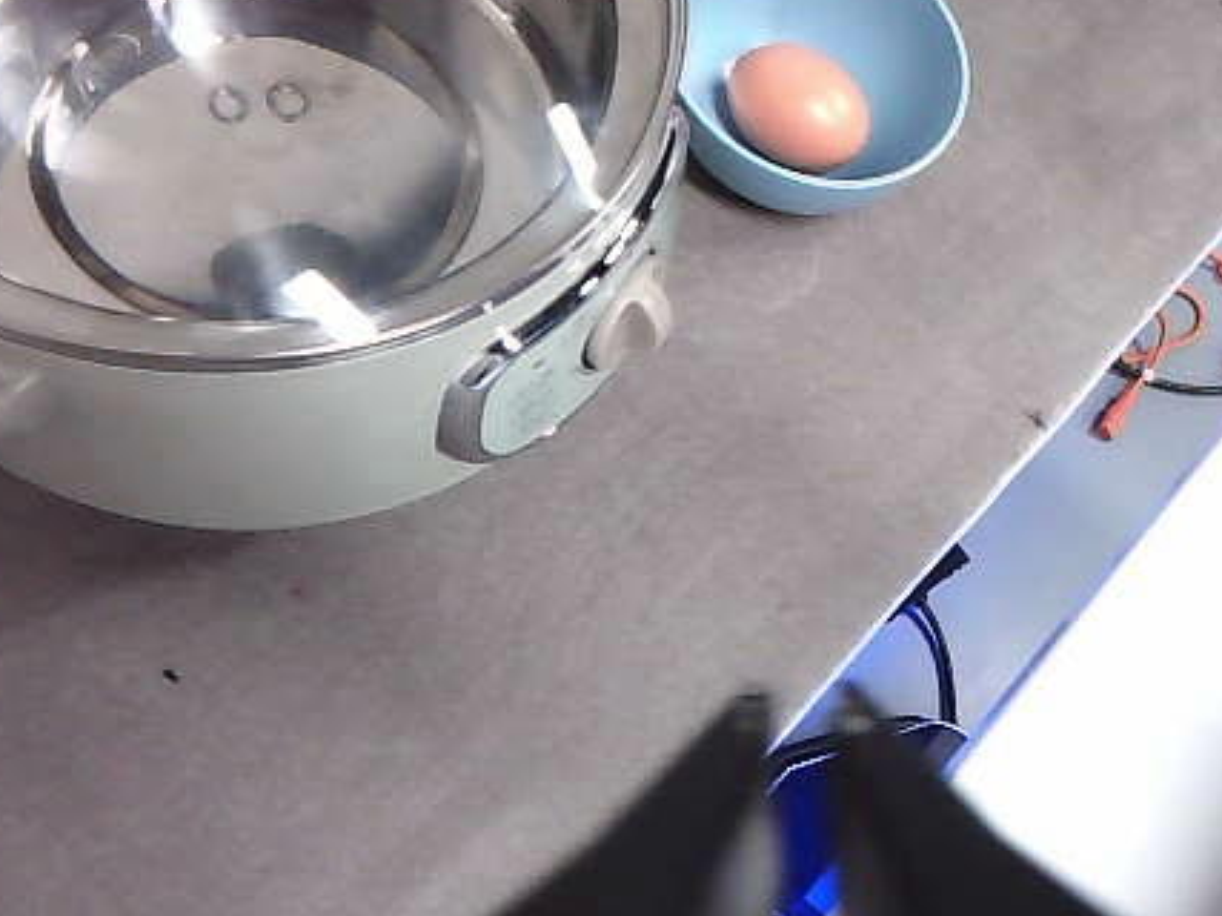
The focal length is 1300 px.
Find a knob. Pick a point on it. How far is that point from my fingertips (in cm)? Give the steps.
Where the fingertips would meet: pixel (801, 725), depth ≈ 13.3 cm
Knob: pixel (631, 330), depth ≈ 39.1 cm
Forward = object depth - fingertip depth = 39.1 - 13.3 = 25.8 cm
Right of the fingertips ≈ -5.2 cm
Down from the fingertips ≈ -6.7 cm
Straight-line distance = sqrt(forward^2 + right^2 + down^2) = sqrt(25.8^2 + (-5.2)^2 + (-6.7)^2) = 27.2 cm
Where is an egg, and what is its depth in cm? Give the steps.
Pixel: (797, 101)
Edge pixels: (731, 107), (868, 107)
Span in the image = 868 - 731 = 137 px
Physical span ≈ 5.3 cm
Distance = focal length * physical span / span in the image = 1300 * 5.3 / 137 = 50.3 cm
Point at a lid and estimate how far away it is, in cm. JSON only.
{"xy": [135, 167], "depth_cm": 40.7}
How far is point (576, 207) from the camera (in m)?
0.355
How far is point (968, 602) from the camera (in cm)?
126.5
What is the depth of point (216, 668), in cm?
40.4
